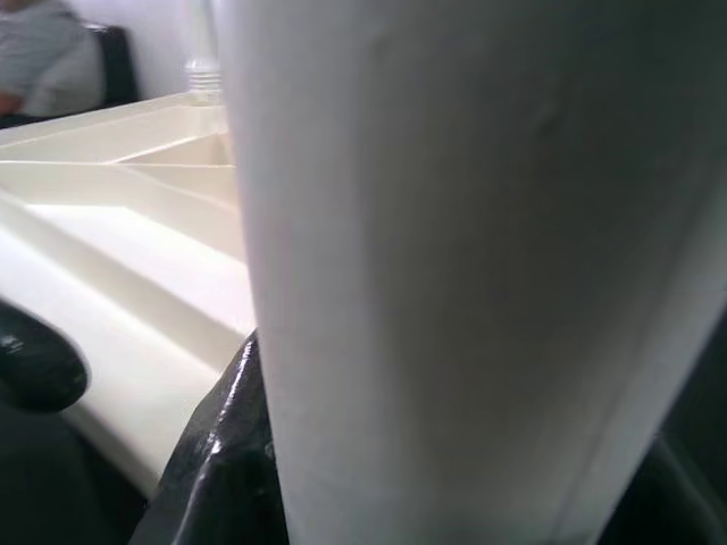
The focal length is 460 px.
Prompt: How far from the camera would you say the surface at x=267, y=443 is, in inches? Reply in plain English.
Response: Relative to the camera, the surface at x=267, y=443 sits at a depth of 2.3in.

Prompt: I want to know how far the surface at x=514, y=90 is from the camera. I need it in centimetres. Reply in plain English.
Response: In camera coordinates, the surface at x=514, y=90 has a depth of 4.0cm.

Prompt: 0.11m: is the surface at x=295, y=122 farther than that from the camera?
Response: nope

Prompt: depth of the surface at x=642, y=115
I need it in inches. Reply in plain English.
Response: Seen from the camera, the surface at x=642, y=115 lies at a depth of 1.6in.

